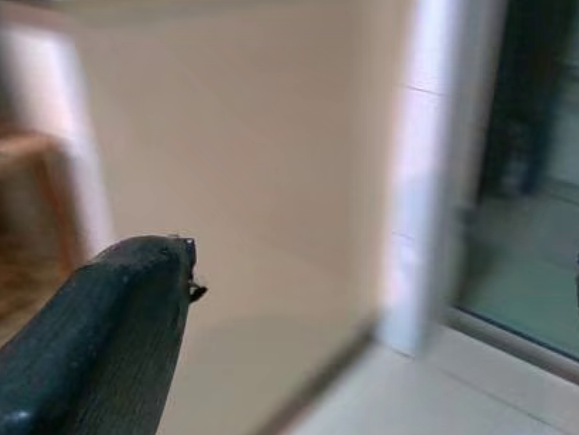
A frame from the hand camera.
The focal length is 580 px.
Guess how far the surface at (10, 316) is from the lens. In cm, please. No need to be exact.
About 64 cm
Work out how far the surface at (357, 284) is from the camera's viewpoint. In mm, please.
About 926 mm
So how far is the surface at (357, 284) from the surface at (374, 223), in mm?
About 109 mm
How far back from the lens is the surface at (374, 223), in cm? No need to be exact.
About 89 cm
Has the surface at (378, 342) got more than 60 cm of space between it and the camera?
Yep
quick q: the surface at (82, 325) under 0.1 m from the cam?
Yep
